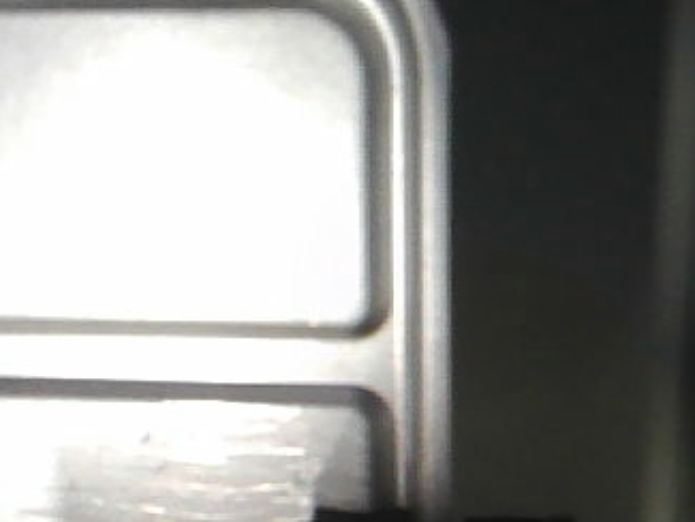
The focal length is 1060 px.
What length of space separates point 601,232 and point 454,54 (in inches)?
1.80

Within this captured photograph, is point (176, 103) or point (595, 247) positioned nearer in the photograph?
point (176, 103)

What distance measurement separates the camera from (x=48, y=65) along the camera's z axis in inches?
4.83

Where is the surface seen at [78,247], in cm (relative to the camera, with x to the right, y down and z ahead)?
(-3.1, -0.2, 12.7)

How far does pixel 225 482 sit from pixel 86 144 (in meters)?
0.042

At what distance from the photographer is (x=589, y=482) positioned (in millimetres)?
214

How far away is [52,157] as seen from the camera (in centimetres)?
12.4

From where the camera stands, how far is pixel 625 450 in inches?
8.40

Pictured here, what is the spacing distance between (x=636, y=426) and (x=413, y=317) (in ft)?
0.364

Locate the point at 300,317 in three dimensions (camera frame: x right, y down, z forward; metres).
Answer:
(-0.005, 0.007, 0.122)

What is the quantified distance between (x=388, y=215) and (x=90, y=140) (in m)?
0.035

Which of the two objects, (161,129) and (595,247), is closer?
(161,129)

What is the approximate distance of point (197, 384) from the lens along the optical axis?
12.6 cm

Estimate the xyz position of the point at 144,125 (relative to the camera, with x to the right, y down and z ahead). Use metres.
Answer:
(-0.023, -0.015, 0.123)

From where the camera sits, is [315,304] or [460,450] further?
[460,450]

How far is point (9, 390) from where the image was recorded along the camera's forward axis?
0.426 feet

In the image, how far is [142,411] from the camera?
0.128m

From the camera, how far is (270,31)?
119 mm

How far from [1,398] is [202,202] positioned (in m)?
0.035

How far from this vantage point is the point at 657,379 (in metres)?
0.211
